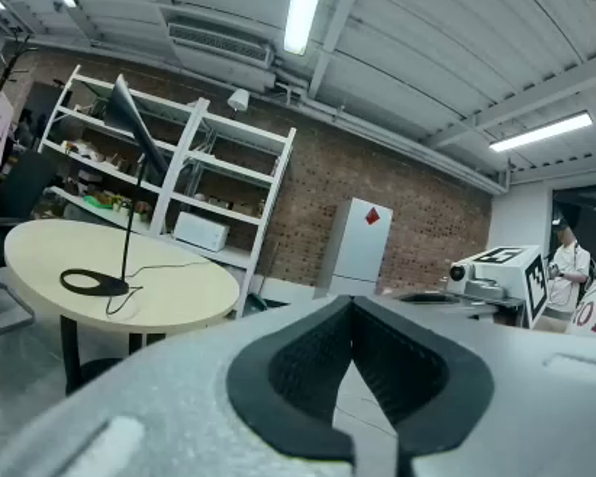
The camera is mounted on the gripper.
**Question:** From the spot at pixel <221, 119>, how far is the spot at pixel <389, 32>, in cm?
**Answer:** roughly 176.9 cm

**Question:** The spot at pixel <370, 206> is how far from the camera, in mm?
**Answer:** The depth is 2199 mm.

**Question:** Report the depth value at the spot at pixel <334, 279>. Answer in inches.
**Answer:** 89.0 in, roughly.

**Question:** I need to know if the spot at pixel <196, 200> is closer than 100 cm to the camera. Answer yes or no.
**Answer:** No

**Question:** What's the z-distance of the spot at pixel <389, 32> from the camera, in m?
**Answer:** It's 1.217 m away.

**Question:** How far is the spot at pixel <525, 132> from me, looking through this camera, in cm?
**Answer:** 125.0 cm, roughly.

